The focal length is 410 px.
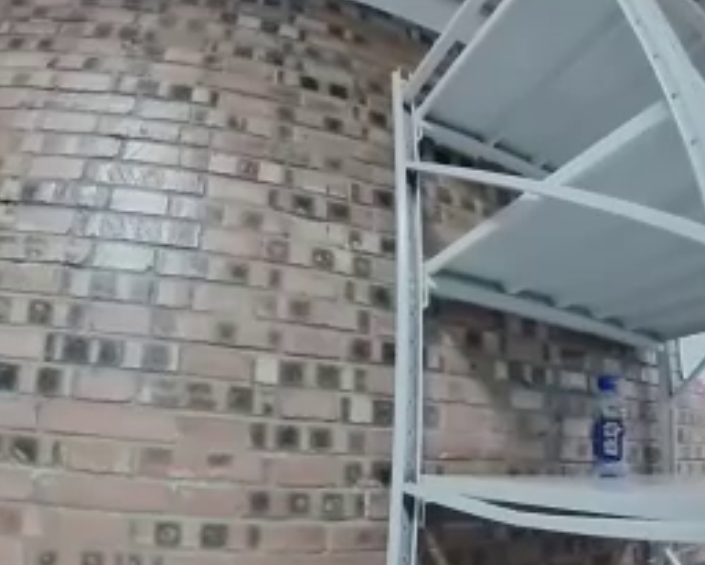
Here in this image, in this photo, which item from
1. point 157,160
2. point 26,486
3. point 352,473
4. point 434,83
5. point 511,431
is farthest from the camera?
point 434,83

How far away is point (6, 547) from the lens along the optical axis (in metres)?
0.437

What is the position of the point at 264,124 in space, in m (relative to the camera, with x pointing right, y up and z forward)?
(-0.188, 0.360, 0.931)

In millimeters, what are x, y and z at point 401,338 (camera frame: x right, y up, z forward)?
(97, -106, 802)

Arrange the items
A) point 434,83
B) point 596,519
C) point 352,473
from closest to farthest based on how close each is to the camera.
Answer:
point 596,519 → point 352,473 → point 434,83

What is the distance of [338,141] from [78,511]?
3.077 ft

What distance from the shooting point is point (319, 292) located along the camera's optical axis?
82.6 cm

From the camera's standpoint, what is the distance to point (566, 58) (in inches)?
33.38

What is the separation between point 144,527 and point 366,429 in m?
0.446

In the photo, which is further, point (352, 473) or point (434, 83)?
point (434, 83)

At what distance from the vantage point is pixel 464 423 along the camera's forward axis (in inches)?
33.50

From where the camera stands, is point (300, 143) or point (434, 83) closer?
point (300, 143)

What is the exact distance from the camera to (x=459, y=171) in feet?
2.433

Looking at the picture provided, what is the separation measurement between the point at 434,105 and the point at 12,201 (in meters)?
0.941

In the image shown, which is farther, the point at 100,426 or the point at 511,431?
the point at 511,431

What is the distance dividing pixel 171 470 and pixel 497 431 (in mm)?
699

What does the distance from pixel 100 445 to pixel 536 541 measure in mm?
963

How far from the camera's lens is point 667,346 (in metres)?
1.208

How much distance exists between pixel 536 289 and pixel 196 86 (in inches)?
34.96

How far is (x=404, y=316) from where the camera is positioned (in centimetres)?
81.9

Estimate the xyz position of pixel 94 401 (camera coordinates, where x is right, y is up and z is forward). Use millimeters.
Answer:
(-431, -183, 590)

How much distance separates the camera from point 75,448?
548 mm

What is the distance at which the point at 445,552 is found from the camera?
720 millimetres
